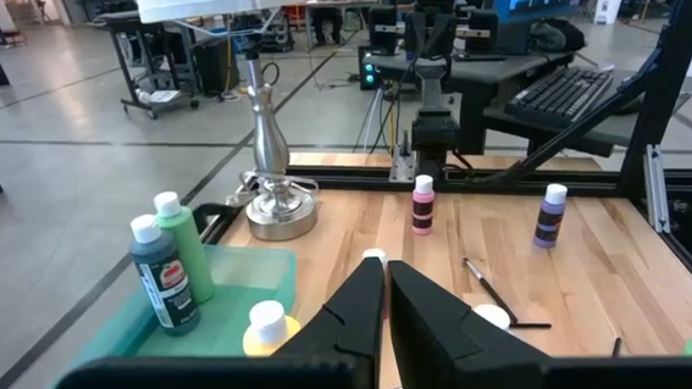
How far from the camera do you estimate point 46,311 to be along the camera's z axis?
161.5 centimetres

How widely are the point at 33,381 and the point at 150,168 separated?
144.7 cm

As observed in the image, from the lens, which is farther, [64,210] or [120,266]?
[64,210]

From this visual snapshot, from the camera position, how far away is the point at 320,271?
510 mm

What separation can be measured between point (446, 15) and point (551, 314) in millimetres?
395

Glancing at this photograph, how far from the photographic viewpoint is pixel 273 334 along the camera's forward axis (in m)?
0.313

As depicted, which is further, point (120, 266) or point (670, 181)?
point (120, 266)

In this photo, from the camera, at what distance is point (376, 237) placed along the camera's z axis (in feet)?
1.816

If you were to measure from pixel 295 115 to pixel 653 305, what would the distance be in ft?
9.144

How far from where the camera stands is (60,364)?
4.593 ft

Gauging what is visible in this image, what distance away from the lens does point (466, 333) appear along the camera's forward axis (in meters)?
0.064

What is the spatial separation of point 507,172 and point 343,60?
3.592 m

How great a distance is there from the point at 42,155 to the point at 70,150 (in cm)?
19.4

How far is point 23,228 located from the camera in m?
2.124

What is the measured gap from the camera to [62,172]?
102.32 inches

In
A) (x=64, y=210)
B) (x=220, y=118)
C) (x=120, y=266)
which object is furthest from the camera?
(x=220, y=118)

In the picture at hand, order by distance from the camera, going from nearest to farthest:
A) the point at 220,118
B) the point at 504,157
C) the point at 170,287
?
the point at 170,287 → the point at 504,157 → the point at 220,118

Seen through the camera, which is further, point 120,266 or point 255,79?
point 120,266

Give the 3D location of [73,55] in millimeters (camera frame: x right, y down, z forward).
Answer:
(-3258, -1664, 4744)

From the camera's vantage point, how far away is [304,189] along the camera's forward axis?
2.043 ft

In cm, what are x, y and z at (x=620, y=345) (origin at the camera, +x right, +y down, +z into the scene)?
(27.6, 15.2, 38.7)

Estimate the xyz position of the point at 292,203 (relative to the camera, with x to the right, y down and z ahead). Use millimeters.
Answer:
(-80, 13, 592)

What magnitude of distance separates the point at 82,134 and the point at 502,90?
317.7cm
